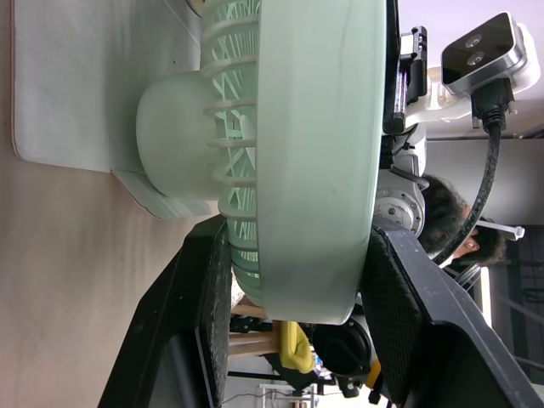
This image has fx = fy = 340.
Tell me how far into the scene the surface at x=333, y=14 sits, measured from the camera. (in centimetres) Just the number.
6.1
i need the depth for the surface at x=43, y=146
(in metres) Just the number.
0.084
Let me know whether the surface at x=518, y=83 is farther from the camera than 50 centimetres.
Nope.
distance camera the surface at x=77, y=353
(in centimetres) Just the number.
9.5
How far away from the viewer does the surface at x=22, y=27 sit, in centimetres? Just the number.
7.8
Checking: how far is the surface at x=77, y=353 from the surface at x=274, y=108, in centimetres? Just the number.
8.9
